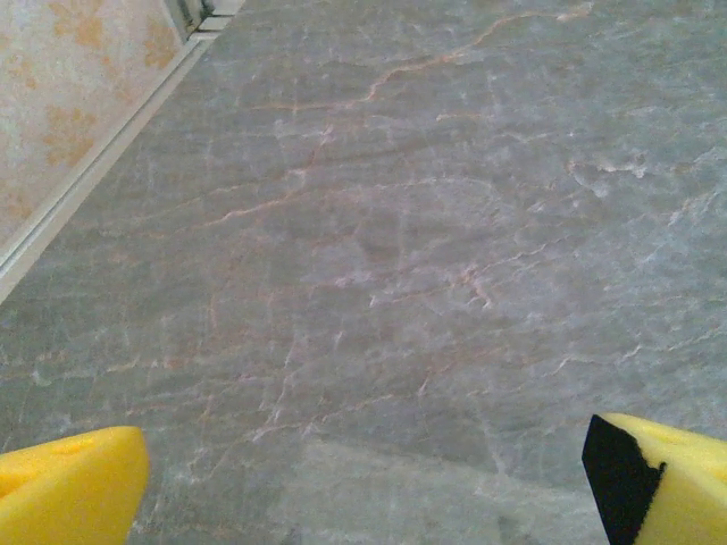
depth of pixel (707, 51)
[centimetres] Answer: From the viewpoint of this photo, pixel (707, 51) is 27.5 cm away.
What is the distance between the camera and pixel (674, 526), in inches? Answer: The depth of pixel (674, 526) is 2.7 in.
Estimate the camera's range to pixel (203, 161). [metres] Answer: The distance from the camera to pixel (203, 161) is 0.267 m.
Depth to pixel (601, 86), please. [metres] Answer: Looking through the camera, pixel (601, 86) is about 0.266 m away.
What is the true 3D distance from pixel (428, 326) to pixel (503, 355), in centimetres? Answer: In the real scene, pixel (428, 326) and pixel (503, 355) are separated by 3.1 cm, point to point.
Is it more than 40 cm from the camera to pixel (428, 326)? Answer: No.
